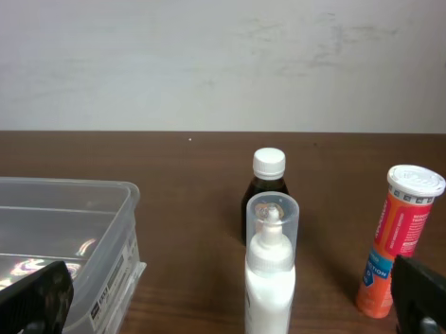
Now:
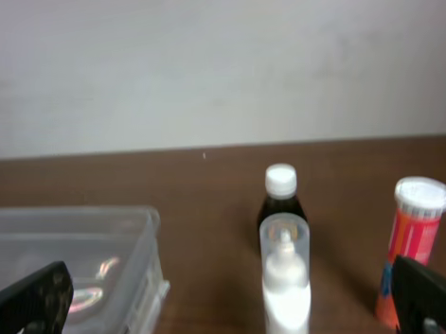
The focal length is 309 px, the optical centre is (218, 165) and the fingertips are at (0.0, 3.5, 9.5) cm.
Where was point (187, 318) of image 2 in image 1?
[163, 301]
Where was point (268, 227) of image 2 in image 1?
[255, 205]
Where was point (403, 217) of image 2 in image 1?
[394, 203]
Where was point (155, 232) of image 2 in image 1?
[134, 208]
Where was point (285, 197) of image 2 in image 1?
[273, 177]
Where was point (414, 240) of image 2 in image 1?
[403, 228]
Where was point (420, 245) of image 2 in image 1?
[409, 234]
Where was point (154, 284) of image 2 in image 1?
[130, 262]
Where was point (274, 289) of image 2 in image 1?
[258, 269]
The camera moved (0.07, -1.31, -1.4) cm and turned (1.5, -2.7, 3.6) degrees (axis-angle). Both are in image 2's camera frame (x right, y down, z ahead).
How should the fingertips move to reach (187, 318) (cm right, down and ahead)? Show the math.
Same point in image 1: (163, 301)
Lens distortion: small
With the camera's turn undone = (163, 301) rotated by (-1.5, 2.7, -3.6) degrees = (186, 313)
Parallax in y = 313 - 318 = -5 px, too small to triangulate
Depth by eye ~ 29.9 cm
Right of the camera = (x - centre x) * depth / focal length = (187 - 218) * 29.9 / 309 = -3.0 cm
Down from the camera = (y - centre y) * depth / focal length = (318 - 165) * 29.9 / 309 = 14.8 cm
Offset = (right, down, depth) - fingertips = (-3.0, 14.8, 29.9) - (0.0, 3.5, 9.5) = (-3.0, 11.3, 20.4) cm
Between the fingers? no
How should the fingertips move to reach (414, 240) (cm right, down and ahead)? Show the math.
Same point in image 1: (403, 228)
Lens distortion: small
With the camera's turn undone = (403, 228) rotated by (-1.5, 2.7, -3.6) degrees = (428, 226)
Parallax in x = 428 - 414 = 14 px
Pixels from centre = 428 - 218 = 210 px
Depth = (focal length * move right - pixels from centre * move ahead) / parallax = (309 * 0.07 - 210 * (-1.4)) / 14 = (21.63 - (-294)) / 14 = 315.63 / 14 = 22.5 cm
Right of the camera ~ 14.4 cm
Down from the camera ~ 5.6 cm
Offset = (right, down, depth) - fingertips = (14.4, 5.6, 22.5) - (0.0, 3.5, 9.5) = (14.4, 2.1, 13.0) cm
Between the fingers? no
